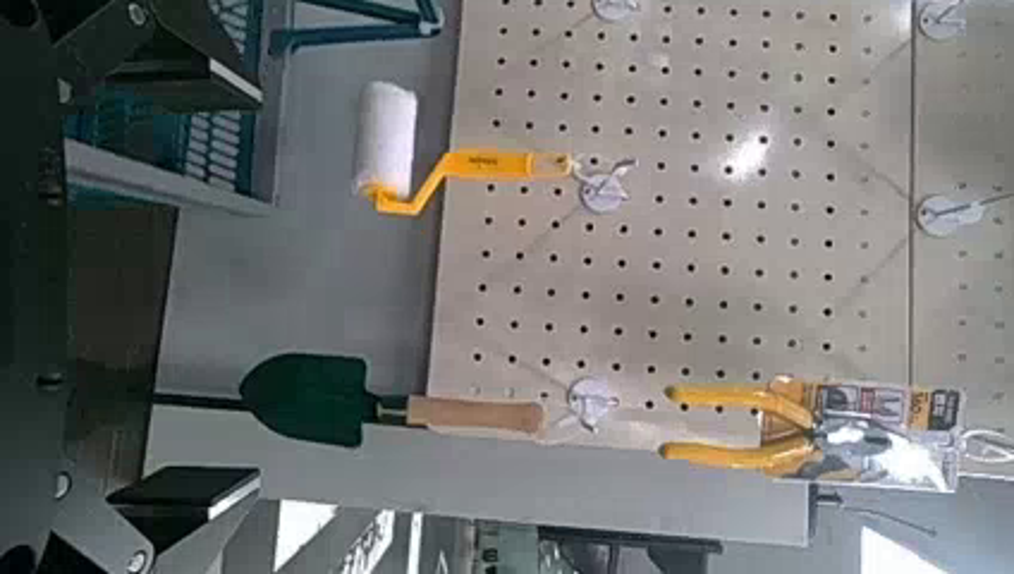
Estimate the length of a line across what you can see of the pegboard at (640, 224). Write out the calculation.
True size ≈ 39.4 cm
Opposite edges: (443, 224), (907, 224)
Size in the image = 907 − 443 = 464 px
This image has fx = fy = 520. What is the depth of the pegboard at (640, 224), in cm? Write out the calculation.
Depth = focal length × true size / size in the image = 520 × 39.4 / 464 = 44.2 cm
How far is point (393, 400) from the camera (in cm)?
33.7
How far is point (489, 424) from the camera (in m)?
0.342
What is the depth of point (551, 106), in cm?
45.3
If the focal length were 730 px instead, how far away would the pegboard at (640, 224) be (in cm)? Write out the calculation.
Depth = focal length × true size / size in the image = 730 × 39.4 / 464 = 62.0 cm
